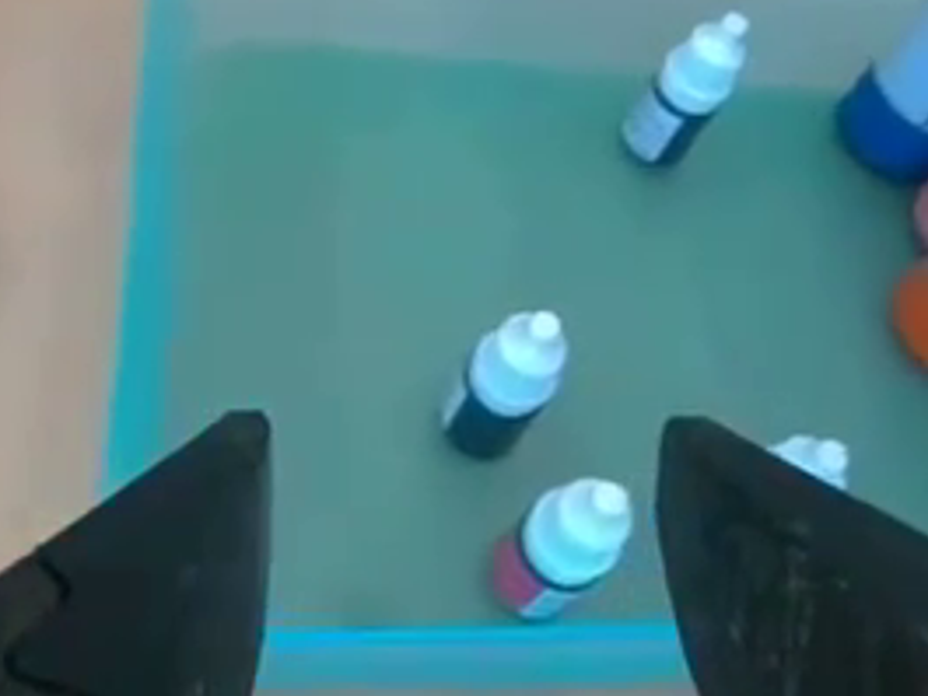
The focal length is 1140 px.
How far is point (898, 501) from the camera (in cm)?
26.8
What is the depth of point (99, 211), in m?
0.272
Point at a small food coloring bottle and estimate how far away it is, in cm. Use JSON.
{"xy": [558, 554], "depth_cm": 21.3}
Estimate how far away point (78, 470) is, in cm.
23.9
